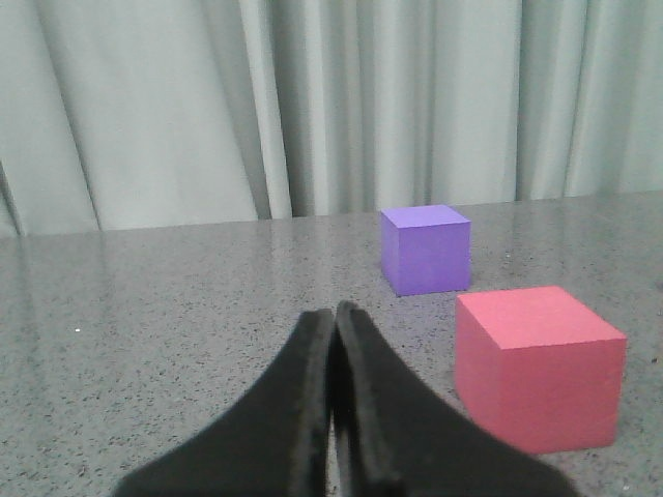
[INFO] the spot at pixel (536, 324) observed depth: 24.8 cm
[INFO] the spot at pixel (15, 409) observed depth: 29.8 cm
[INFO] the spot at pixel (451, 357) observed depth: 32.9 cm
